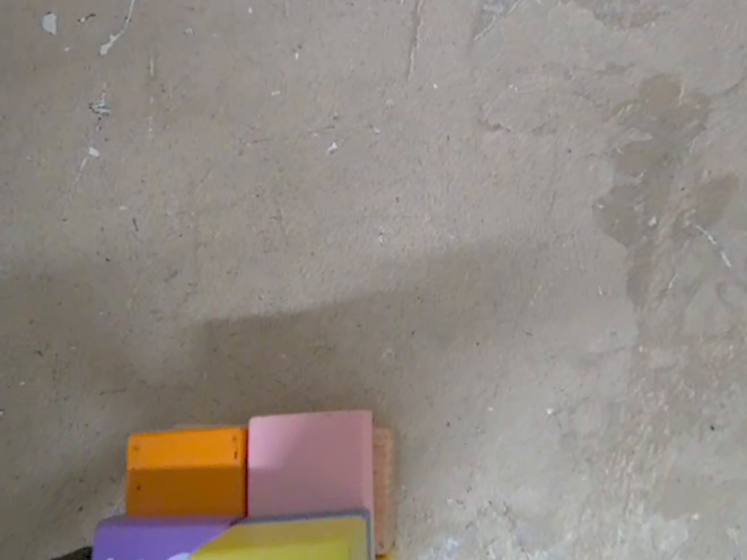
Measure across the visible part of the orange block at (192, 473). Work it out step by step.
Actual size ≈ 2.9 cm
Edges: (126, 473), (246, 473)
Apparent size = 246 - 126 = 120 px
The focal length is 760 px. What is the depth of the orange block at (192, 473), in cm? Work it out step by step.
Depth = focal length · actual size / apparent size = 760 · 2.9 / 120 = 18.4 cm
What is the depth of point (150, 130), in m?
0.253
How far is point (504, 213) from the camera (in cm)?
24.8
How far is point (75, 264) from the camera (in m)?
0.242
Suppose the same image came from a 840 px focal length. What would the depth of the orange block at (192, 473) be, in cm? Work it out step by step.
Depth = focal length · actual size / apparent size = 840 · 2.9 / 120 = 20.3 cm
